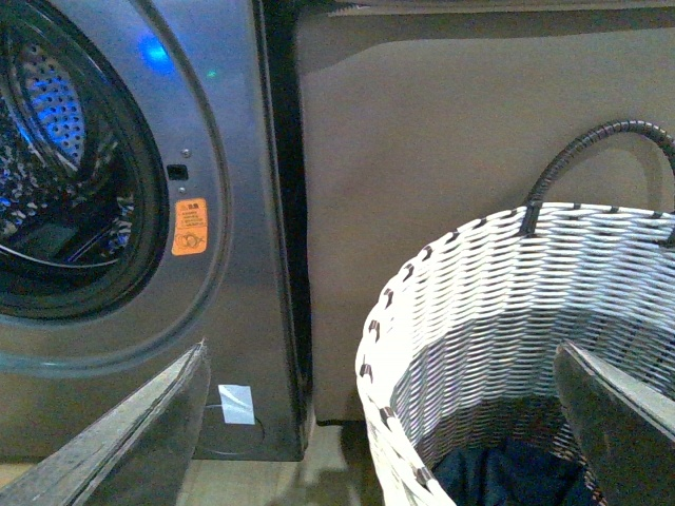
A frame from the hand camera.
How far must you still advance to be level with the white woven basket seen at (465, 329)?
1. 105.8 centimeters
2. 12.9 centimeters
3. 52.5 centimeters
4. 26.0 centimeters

4

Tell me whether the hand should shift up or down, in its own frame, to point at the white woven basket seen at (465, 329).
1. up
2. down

2

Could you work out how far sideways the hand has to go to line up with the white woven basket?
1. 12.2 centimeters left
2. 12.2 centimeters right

2

